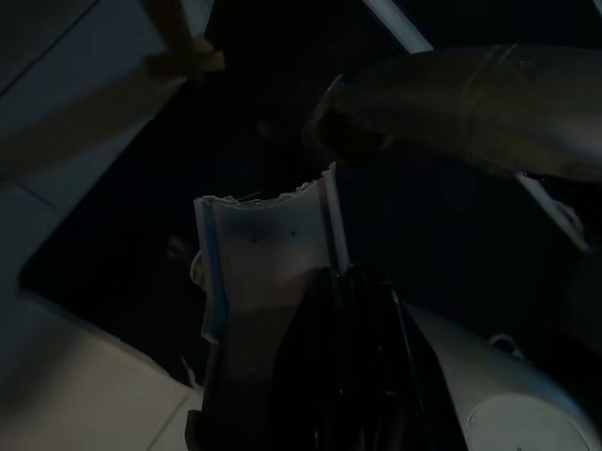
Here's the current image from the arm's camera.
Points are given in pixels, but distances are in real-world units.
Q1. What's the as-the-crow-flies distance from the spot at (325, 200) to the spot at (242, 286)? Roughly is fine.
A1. It comes to 37 millimetres.

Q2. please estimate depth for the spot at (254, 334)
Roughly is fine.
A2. 106 millimetres, roughly.

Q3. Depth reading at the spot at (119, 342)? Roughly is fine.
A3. Maybe 675 millimetres.

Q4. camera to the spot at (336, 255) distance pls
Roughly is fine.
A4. Looks like 112 millimetres.

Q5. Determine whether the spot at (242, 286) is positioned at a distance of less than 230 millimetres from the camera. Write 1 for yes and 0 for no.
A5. 1

